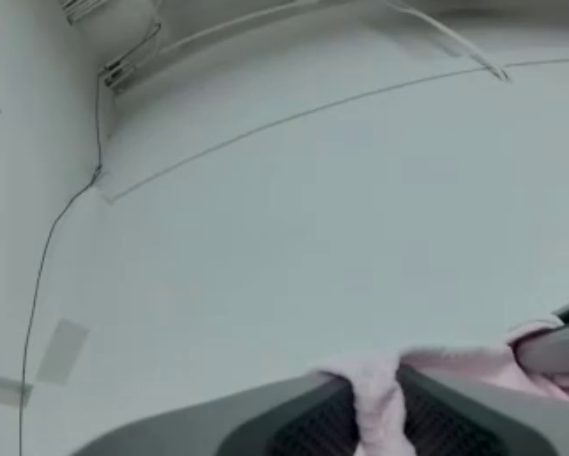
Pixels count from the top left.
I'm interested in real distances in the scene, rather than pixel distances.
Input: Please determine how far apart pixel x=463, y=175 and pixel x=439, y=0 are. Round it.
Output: 170 centimetres
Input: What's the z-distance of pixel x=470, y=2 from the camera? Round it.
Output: 128 centimetres
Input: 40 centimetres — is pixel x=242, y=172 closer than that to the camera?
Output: No
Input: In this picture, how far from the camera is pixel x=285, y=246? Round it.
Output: 64 centimetres
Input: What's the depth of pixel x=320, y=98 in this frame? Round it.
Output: 96 centimetres
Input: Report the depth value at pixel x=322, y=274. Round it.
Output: 57 centimetres
